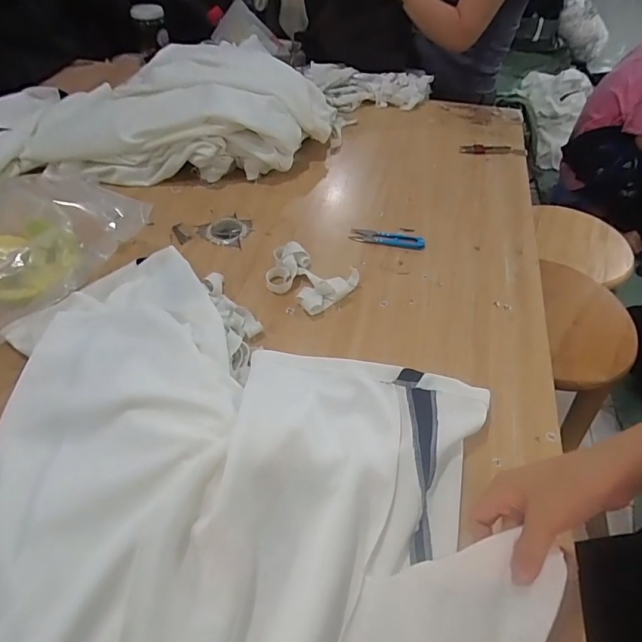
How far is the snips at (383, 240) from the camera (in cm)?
69.9
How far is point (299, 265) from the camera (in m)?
0.612
